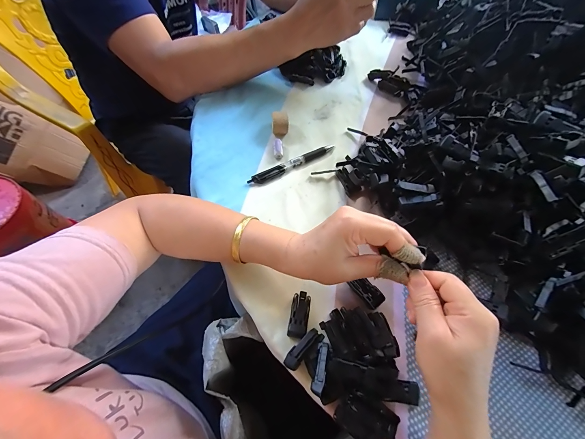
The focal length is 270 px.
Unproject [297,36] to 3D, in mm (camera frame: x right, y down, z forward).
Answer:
(8, -299, 437)

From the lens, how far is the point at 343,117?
1.523ft

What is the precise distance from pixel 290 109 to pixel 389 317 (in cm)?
36.1

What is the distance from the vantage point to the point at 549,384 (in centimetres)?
28.7

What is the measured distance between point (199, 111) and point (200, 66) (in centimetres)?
7.0

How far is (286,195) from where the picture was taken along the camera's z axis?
37.4cm

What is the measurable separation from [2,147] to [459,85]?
5.862 ft

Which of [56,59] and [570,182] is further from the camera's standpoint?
[56,59]

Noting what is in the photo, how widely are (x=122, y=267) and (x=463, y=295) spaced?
11.98 inches

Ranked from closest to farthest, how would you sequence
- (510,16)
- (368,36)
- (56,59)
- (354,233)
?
(354,233) → (510,16) → (368,36) → (56,59)

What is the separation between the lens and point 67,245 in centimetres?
24.1

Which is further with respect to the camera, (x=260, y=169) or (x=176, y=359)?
(x=176, y=359)

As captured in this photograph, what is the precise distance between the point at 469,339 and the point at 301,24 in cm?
47.2

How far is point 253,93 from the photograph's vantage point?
18.91 inches

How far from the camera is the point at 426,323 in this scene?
0.205m

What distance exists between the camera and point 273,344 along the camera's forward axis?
29.0cm

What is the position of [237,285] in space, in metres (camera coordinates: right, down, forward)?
(-0.066, 0.079, 0.319)

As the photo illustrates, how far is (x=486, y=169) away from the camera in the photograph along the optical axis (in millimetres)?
296

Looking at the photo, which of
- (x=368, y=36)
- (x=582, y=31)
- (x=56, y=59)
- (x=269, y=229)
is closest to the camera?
(x=269, y=229)

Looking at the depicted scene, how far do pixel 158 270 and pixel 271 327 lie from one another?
958 mm

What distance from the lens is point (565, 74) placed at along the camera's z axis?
0.359m

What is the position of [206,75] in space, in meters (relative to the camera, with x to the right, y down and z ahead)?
(-0.146, -0.244, 0.453)

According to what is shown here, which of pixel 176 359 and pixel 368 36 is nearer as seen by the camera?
pixel 176 359
